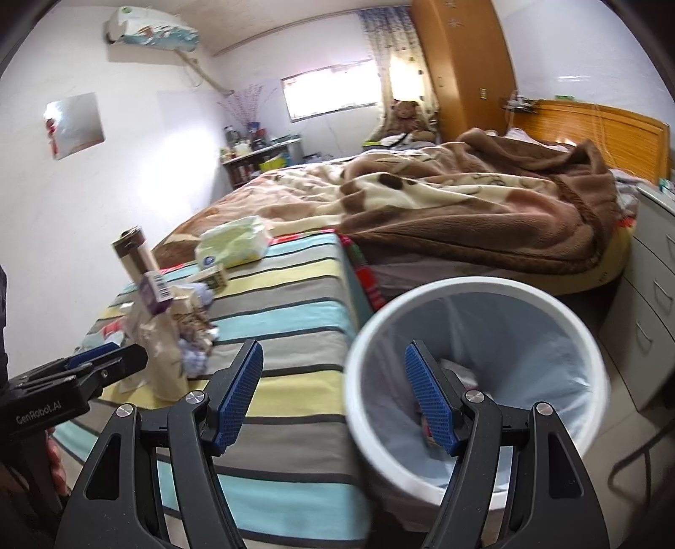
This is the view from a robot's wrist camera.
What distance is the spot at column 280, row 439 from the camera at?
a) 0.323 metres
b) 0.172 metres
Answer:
b) 0.172 metres
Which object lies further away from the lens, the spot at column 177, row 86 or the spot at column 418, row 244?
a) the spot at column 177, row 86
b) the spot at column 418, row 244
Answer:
a) the spot at column 177, row 86
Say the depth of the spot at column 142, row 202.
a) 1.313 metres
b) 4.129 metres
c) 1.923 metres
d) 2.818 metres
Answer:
a) 1.313 metres
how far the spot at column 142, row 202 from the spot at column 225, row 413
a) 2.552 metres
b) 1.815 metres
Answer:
b) 1.815 metres
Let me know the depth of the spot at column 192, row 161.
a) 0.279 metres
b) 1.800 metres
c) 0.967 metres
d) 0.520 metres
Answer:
b) 1.800 metres
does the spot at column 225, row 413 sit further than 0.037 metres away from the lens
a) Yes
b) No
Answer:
a) Yes
